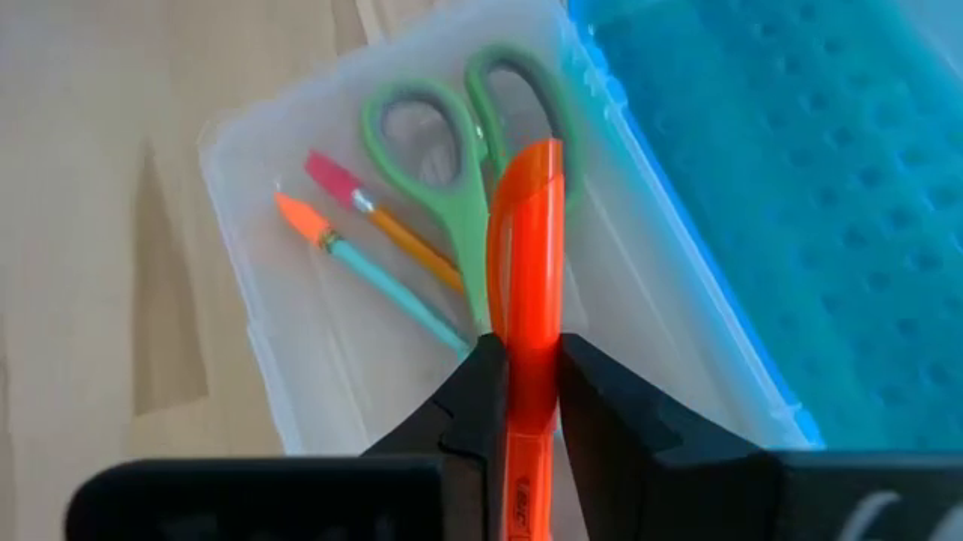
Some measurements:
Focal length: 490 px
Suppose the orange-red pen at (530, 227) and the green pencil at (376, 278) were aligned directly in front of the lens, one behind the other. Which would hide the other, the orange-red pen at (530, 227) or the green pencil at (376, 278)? the orange-red pen
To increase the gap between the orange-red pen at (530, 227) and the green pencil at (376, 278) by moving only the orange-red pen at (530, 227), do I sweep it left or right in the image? right
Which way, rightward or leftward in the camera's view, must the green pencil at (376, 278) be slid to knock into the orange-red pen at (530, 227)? rightward
